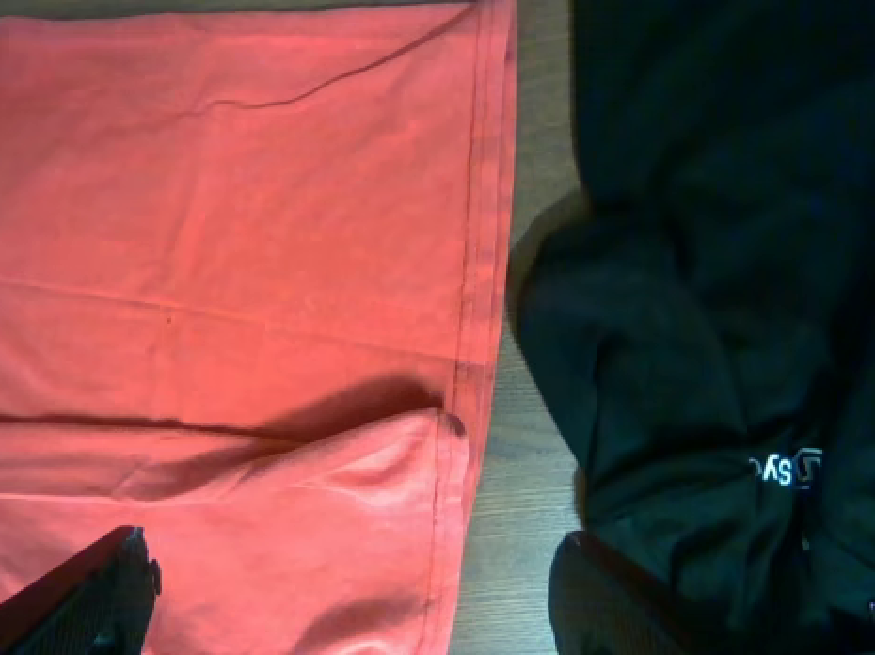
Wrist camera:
Q: Should the TCP slide left or right to align with the long black garment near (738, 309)? Answer in JSON.
A: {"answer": "right"}
Q: What's the lateral misalignment of the fabric near (132, 232) relative to the jaws, in centimeters? Roughly is fine. Answer in JSON. Count right as positive.
A: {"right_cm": -12}
Q: how far do the fingers have to go forward to get to the long black garment
Use centimeters. Roughly is fine. Answer in JSON.
A: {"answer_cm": 18}
Q: Advance the TCP 40 centimetres along its approach direction: would it remain short of the fabric near (132, 232)? Answer in JSON.
A: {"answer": false}
